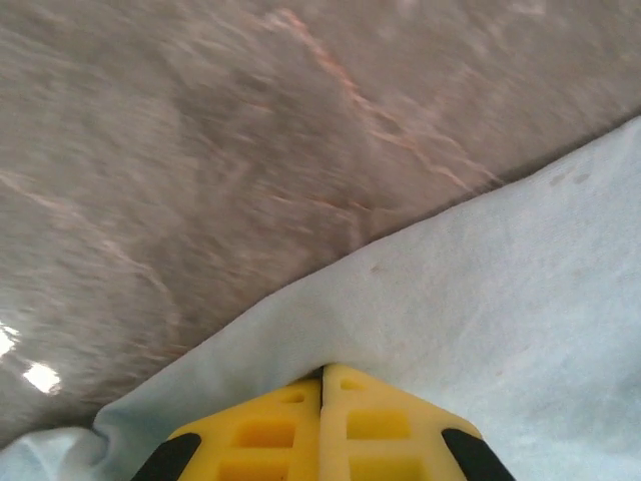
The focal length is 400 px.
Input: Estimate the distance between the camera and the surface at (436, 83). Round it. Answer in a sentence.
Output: It's about 8 centimetres away.
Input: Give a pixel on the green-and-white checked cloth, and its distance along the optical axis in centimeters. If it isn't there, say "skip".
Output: skip
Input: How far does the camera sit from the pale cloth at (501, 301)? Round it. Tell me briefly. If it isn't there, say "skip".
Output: Approximately 9 centimetres.
